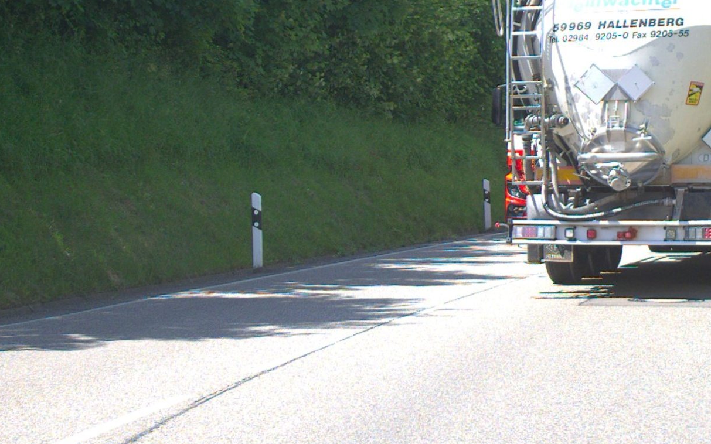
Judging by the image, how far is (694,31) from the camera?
20.1 m

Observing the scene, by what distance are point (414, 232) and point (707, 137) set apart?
52.6 feet

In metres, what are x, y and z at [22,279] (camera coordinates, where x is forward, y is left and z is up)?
(21.51, 3.55, -0.61)

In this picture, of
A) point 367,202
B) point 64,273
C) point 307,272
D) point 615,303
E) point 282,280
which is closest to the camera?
point 615,303

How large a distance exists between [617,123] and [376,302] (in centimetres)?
307

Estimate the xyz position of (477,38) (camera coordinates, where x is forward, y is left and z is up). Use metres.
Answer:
(47.77, -2.91, 4.34)

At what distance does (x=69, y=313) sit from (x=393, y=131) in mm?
22539

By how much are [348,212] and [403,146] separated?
8.31m

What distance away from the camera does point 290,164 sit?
34.1m

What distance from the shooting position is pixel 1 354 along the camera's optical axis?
1560cm

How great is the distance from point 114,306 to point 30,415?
9.27 metres

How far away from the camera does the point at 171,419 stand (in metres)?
11.5

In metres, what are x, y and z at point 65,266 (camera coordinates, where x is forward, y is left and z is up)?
(22.71, 3.27, -0.50)

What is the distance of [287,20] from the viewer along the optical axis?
38.1 meters

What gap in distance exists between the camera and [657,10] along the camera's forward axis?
66.1ft

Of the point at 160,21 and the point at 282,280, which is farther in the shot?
the point at 160,21

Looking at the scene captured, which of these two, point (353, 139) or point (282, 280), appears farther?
point (353, 139)

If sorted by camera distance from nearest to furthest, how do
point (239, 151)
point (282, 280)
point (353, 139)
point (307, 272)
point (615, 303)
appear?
point (615, 303)
point (282, 280)
point (307, 272)
point (239, 151)
point (353, 139)

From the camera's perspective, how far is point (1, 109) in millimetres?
25441

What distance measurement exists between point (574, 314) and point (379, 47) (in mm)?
23405

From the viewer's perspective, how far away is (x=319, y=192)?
33.7 m

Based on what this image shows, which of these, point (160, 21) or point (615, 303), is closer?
point (615, 303)

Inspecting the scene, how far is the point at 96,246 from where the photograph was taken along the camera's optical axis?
24.0m
